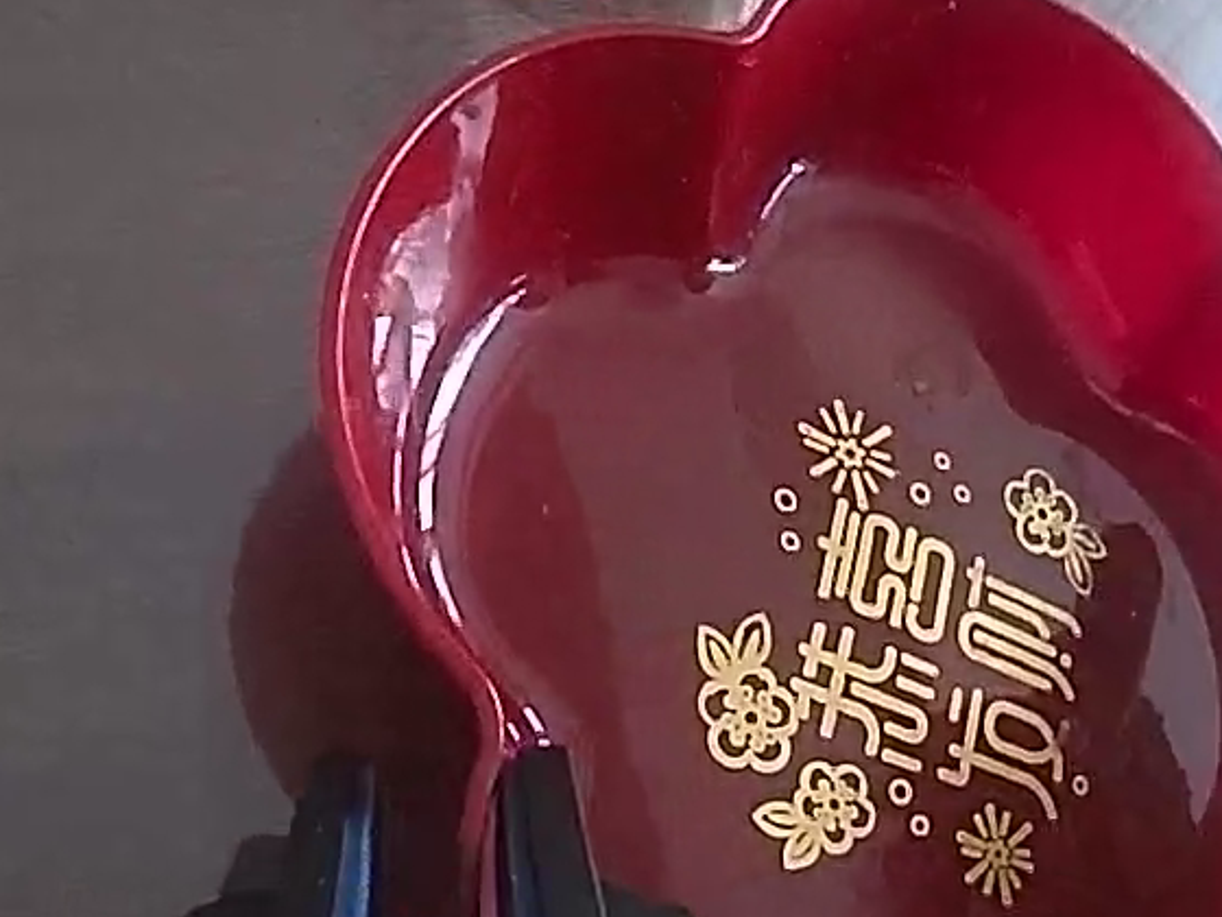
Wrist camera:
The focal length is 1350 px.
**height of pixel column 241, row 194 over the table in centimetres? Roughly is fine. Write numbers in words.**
zero centimetres

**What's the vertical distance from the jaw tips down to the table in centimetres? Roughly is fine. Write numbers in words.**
two centimetres

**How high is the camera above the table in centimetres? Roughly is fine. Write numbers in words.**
fifteen centimetres

